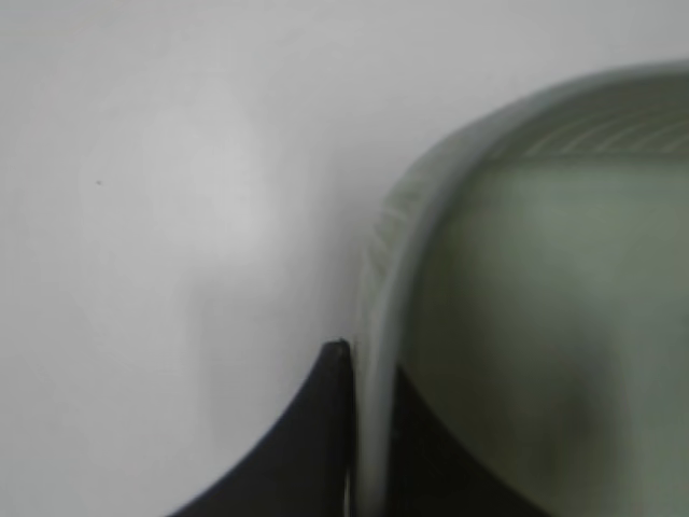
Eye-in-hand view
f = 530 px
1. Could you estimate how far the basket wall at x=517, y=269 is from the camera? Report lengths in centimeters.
17.7
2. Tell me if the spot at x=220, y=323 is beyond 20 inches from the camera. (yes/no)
no
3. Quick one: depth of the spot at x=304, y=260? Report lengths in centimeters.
20.0
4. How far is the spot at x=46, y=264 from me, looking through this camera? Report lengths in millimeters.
195
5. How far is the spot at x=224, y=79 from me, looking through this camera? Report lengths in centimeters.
19.2
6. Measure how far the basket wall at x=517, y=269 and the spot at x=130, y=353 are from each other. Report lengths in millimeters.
143
